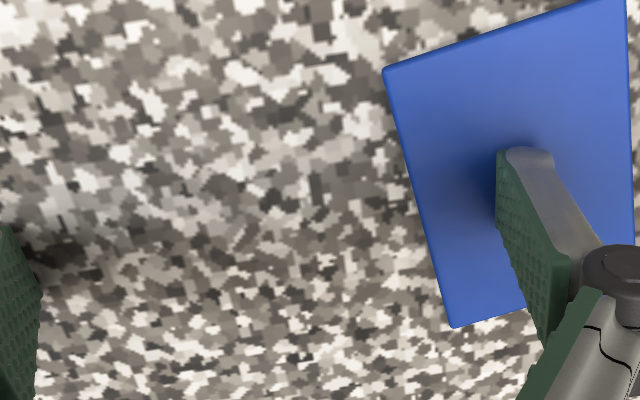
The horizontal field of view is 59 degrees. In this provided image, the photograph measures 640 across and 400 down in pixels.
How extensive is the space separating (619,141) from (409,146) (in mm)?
57

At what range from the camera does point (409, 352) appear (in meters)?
0.188

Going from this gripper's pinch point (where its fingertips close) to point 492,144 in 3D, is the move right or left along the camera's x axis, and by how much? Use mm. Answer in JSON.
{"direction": "right", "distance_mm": 59}

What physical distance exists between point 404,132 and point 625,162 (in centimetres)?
6.3

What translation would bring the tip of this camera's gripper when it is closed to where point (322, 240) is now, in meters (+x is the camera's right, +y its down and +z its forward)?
(0.014, 0.006, 0.006)

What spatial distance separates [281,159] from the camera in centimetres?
15.0

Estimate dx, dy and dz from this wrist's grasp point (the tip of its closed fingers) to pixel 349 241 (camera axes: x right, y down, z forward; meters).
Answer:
(0.022, 0.006, 0.007)

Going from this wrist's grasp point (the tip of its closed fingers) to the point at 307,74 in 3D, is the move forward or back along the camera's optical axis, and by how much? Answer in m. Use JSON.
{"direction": "back", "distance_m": 0.019}

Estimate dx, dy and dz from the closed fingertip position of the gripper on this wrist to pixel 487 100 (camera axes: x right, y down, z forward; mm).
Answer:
(55, -31, -14)

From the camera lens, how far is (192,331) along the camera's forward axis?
176mm

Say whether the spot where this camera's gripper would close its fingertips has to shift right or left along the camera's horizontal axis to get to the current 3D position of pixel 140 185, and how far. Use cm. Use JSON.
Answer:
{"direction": "left", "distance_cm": 3.4}

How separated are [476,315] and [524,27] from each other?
0.089m

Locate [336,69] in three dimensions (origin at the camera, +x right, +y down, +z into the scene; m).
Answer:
(0.004, -0.032, 0.139)

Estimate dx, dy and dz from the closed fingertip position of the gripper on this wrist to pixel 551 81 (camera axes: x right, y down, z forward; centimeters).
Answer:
(7.1, -3.6, -1.6)

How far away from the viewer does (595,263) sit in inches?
4.12

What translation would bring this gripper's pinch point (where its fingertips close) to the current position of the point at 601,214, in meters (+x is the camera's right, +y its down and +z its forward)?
(0.094, -0.002, 0.006)

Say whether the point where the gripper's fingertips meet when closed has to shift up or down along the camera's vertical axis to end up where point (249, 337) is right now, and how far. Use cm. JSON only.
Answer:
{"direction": "down", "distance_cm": 3.7}

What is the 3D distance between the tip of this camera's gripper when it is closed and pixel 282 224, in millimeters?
3

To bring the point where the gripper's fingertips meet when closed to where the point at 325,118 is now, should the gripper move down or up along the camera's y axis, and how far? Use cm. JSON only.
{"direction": "up", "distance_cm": 2.7}

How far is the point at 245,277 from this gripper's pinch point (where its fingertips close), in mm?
21
